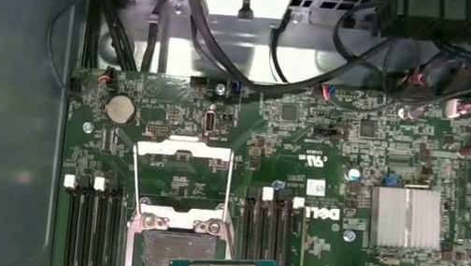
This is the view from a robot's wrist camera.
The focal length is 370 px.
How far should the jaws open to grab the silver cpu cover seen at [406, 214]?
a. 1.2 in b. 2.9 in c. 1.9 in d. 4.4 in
c
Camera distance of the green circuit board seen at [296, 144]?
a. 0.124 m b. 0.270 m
b
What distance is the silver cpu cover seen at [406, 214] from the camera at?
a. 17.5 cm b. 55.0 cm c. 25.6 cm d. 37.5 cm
c
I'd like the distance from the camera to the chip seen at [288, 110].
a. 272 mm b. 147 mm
a
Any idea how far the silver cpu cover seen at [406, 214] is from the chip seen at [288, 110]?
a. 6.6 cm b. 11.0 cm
b
